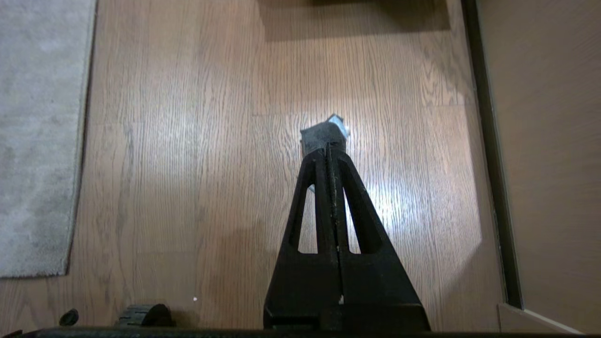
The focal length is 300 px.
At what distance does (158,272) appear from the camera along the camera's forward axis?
0.63m

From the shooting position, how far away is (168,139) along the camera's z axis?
2.253 ft

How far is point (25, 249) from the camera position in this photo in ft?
2.09

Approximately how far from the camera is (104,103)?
0.71 metres

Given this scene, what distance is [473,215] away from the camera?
623 mm

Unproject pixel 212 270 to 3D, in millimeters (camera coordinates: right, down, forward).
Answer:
(-183, 219, 628)

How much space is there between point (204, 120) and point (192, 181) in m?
0.14

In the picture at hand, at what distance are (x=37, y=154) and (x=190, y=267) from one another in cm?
44.4

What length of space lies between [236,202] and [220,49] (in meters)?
0.36

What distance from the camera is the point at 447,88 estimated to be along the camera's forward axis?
68.0cm

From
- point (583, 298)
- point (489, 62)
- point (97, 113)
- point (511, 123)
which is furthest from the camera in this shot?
point (97, 113)

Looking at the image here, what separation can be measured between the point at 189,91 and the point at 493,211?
717 millimetres

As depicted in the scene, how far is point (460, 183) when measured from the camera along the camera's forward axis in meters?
0.64

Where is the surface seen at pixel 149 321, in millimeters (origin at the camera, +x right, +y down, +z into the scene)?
(-264, 273, 523)

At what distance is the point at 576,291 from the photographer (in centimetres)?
42.8

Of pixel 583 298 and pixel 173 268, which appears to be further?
pixel 173 268

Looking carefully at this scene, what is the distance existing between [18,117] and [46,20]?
0.832ft

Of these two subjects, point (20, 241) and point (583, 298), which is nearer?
point (583, 298)

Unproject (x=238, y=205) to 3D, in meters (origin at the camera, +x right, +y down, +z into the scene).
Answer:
(-0.133, 0.086, 0.650)

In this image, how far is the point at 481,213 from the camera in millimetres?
624

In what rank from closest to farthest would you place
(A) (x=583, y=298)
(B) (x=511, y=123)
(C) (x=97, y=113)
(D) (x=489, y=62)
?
(A) (x=583, y=298) < (B) (x=511, y=123) < (D) (x=489, y=62) < (C) (x=97, y=113)

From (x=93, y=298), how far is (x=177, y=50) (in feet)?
1.91
